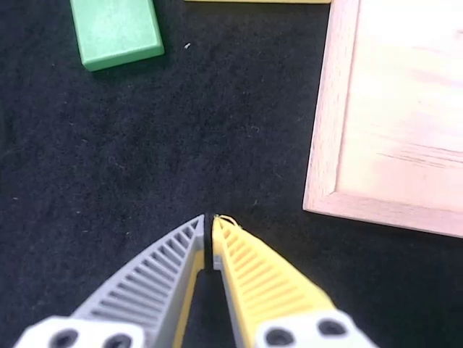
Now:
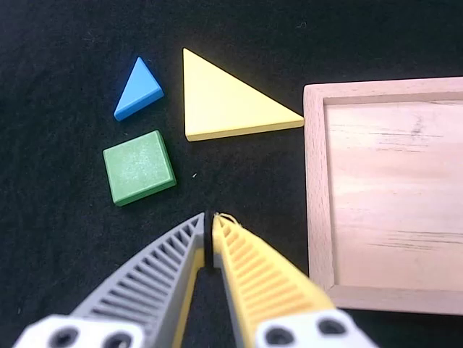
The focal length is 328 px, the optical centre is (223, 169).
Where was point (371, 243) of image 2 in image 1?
[382, 152]
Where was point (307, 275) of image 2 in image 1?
[304, 179]
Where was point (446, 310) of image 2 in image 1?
[446, 231]
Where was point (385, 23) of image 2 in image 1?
out of view
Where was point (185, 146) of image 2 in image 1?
[179, 6]
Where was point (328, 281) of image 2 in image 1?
[329, 187]
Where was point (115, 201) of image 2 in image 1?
[84, 62]
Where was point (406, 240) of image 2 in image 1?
[421, 154]
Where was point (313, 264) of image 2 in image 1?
[315, 167]
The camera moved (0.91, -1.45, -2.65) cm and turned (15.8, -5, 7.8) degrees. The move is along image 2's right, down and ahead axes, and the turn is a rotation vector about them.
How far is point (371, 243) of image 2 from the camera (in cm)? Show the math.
Same point in image 1: (382, 152)
Lens distortion: small
Corrected for the turn = (382, 152) rotated by (-15.8, 5, -7.8) degrees = (424, 220)
Parallax in x = 424 − 371 = 53 px
Pixels from centre = 424 − 223 = 201 px
Depth = (focal length × move right − pixels from centre × move ahead) ÷ parallax = (328 × 0.91 − 201 × (-2.65)) ÷ 53 = (298.48 − (-532.65)) ÷ 53 = 831.13 ÷ 53 = 15.7 cm
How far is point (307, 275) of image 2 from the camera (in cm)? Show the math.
Same point in image 1: (304, 179)
Lens distortion: small
Corrected for the turn = (304, 179) rotated by (-15.8, 5, -7.8) degrees = (347, 260)
Parallax in x = 347 − 307 = 40 px
Pixels from centre = 347 − 223 = 124 px
Depth = (focal length × move right − pixels from centre × move ahead) ÷ parallax = (328 × 0.91 − 124 × (-2.65)) ÷ 40 = (298.48 − (-328.6)) ÷ 40 = 627.08 ÷ 40 = 15.7 cm
